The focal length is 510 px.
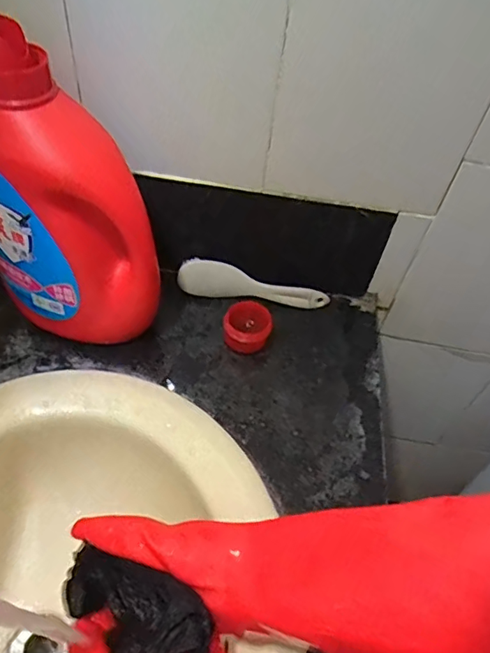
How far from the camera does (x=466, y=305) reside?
0.708m

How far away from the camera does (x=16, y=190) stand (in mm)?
456

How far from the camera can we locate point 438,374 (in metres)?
0.850

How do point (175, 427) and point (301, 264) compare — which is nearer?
point (175, 427)

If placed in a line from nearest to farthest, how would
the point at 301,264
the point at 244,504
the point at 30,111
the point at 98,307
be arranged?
the point at 30,111, the point at 244,504, the point at 98,307, the point at 301,264

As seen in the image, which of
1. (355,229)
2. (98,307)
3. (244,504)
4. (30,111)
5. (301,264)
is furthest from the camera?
(301,264)

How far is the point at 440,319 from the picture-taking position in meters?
0.739

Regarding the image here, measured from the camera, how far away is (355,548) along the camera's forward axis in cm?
33.3

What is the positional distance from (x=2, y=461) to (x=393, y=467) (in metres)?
0.851

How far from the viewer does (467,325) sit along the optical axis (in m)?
0.735

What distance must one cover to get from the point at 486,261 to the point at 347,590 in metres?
0.466

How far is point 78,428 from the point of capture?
1.765ft

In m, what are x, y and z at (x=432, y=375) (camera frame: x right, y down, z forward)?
(0.314, 0.082, 0.859)

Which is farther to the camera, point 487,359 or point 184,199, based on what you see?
point 487,359

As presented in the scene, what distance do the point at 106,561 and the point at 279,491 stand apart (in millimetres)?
190

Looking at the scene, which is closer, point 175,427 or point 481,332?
point 175,427

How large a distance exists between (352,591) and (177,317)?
409mm

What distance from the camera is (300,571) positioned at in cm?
33.6

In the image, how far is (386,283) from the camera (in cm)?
70.9

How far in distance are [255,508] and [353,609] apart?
0.197m

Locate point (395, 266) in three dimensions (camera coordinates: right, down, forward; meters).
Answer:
(0.200, -0.080, 0.679)

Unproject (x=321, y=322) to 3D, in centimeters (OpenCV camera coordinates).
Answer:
(9.9, -0.5, 66.4)

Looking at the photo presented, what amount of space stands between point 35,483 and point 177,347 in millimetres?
216
